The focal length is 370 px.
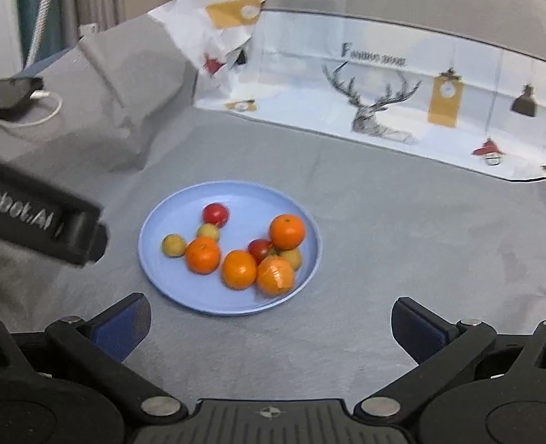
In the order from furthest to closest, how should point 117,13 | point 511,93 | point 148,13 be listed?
point 117,13, point 511,93, point 148,13

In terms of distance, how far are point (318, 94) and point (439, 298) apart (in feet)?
1.585

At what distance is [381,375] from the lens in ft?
1.014

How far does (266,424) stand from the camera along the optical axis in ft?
0.178

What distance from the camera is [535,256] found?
0.422 metres

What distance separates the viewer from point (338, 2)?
0.617 m

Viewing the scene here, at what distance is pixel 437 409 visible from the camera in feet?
0.180

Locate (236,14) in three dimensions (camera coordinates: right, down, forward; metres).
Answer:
(-0.070, -0.396, 0.636)

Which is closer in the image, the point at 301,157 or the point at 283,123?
the point at 301,157

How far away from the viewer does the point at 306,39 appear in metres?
0.670

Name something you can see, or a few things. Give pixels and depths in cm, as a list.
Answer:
- light blue plate [170, 289]: 36.0 cm

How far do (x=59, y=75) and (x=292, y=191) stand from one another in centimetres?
34.6

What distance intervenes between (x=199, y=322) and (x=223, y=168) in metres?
0.260

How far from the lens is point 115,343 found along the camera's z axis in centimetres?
10.1

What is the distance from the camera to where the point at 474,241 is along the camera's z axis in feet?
1.461

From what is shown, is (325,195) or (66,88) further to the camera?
(325,195)

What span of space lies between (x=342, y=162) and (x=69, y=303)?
0.428 metres

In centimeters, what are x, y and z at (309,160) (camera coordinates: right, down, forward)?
(5.6, -9.4, 56.5)
